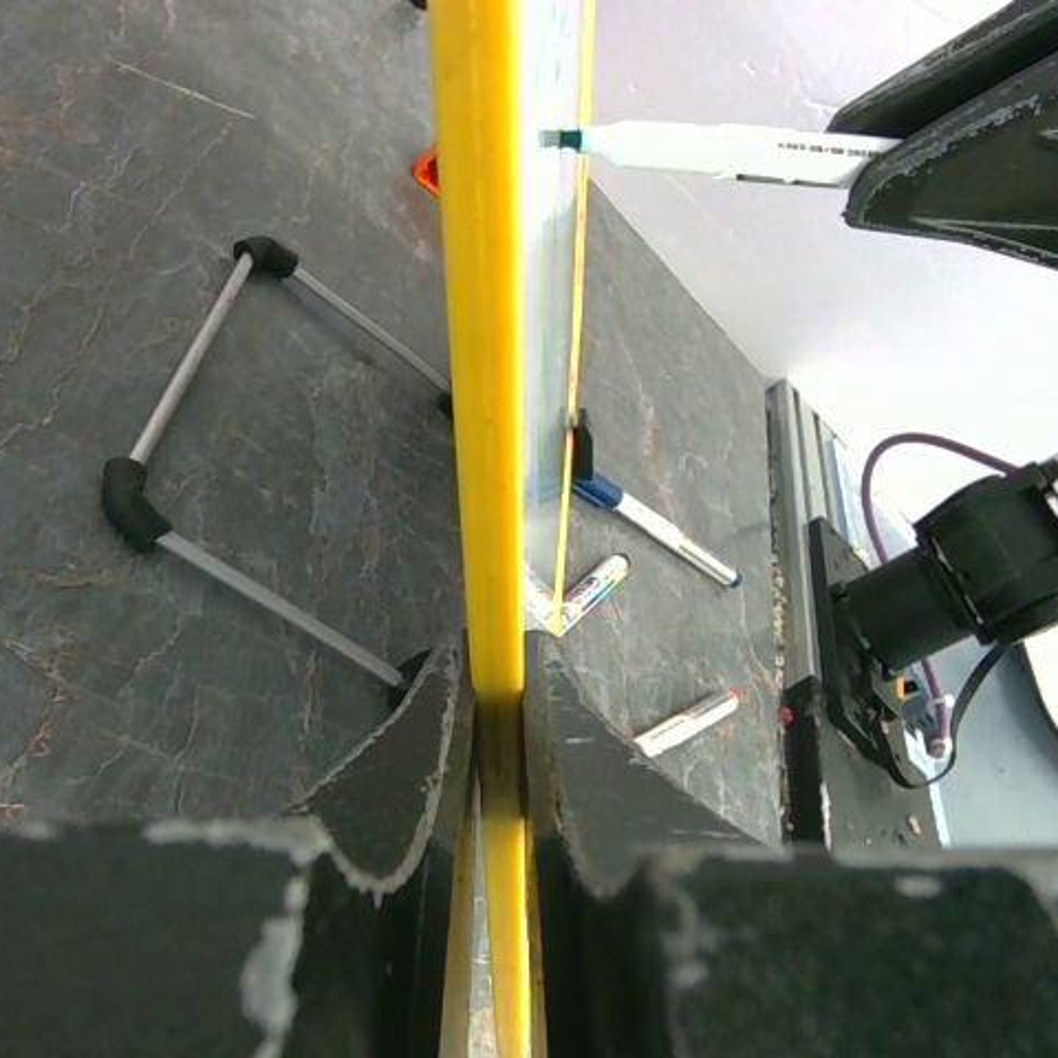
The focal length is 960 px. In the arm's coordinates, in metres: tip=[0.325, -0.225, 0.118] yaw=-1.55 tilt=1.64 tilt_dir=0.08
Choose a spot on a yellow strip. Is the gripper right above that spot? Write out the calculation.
Yellow strip: at (497, 622)
Where the gripper would land: (175, 885)
Offset right in the picture ≈ -0.022 m (measured parallel to the ground, though from here the point appears right of the landing spot)
Offset up in the picture ≈ -0.024 m (measured parallel to the ground, though from here the point appears above the landing spot)
Picture right, in the arm's axes = (cos(yaw), sin(yaw)) = (cos(-1.55), sin(-1.55)) = (0.021, -1.000)
Picture up, in the arm's axes = (-sin(yaw), cos(yaw)) = (1.000, 0.021)
Move = offset right × picture right + offset up × picture up = -0.022 × (0.021, -1.000) + (-0.024) × (1.000, 0.021) = (-0.024, 0.021) m
Goal = tip + move = (0.325, -0.225) + (-0.024, 0.021) = (0.301, -0.204) m
Length of the move = √((-0.024)² + 0.021²) = 0.032 m
Lined up (within 0.02 m)? 0.032 ≥ 0.02, so no
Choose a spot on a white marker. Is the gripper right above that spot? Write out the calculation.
White marker: at (607, 574)
Where the gripper would land: (175, 885)
Offset right in the picture ≈ 0.153 m
Offset up in the picture ≈ 0.182 m
Picture right, in the arm's axes = (cos(yaw), sin(yaw)) = (cos(-1.55), sin(-1.55)) = (0.021, -1.000)
Picture up, in the arm's axes = (-sin(yaw), cos(yaw)) = (1.000, 0.021)
Move = offset right × picture right + offset up × picture up = 0.153 × (0.021, -1.000) + 0.182 × (1.000, 0.021) = (0.185, -0.149) m
Goal = tip + move = (0.325, -0.225) + (0.185, -0.149) = (0.510, -0.374) m
Length of the move = √(0.185² + (-0.149)²) = 0.238 m
Lined up (within 0.02 m)? 0.238 ≥ 0.02, so no
